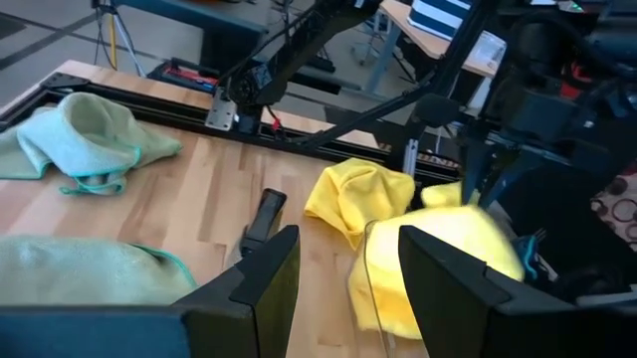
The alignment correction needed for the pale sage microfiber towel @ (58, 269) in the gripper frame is 0.298 metres left and 0.153 metres down.
